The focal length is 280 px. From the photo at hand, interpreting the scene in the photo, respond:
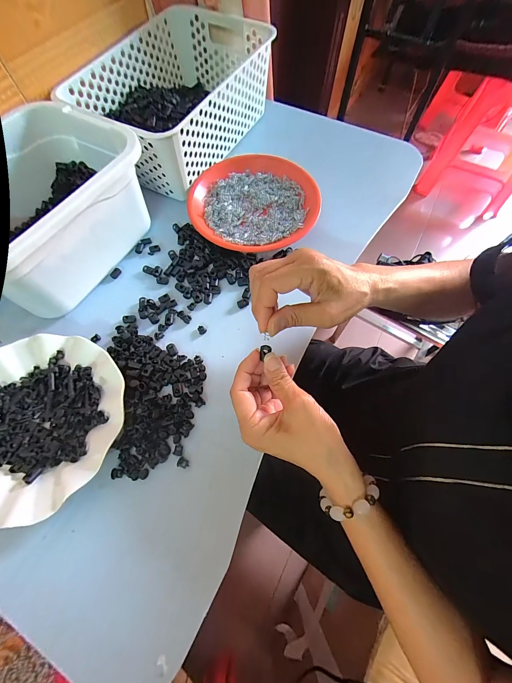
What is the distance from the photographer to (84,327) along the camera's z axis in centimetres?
35.2

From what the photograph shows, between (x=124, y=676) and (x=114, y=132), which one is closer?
(x=124, y=676)

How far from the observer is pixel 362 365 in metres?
0.496

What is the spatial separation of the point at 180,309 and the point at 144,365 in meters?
0.087

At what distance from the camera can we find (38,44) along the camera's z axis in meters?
0.348

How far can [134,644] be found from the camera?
225mm

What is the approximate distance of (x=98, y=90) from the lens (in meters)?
0.413

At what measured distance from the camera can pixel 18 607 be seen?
0.760 ft

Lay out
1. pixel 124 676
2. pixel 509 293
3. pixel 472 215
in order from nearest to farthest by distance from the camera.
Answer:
pixel 124 676, pixel 509 293, pixel 472 215

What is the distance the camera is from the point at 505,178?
1128 millimetres

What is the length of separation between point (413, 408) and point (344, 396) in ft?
0.352

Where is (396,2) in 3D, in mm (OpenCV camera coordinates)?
(510, -1231, 991)

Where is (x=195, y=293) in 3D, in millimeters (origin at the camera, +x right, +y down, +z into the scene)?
(-82, -65, 372)

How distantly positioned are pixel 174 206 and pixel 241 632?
1002 millimetres

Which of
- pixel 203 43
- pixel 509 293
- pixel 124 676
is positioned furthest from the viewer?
pixel 203 43

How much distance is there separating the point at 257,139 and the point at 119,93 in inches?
9.53

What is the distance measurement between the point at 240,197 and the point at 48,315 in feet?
1.044

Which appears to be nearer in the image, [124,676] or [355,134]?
[124,676]

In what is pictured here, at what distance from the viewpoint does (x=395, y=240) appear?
54.97 inches

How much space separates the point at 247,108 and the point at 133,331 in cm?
41.8

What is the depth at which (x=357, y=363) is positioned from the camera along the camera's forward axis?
0.503 meters

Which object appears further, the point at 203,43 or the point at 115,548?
the point at 203,43

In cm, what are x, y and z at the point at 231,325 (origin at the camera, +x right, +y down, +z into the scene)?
(-3.2, -2.1, 36.0)
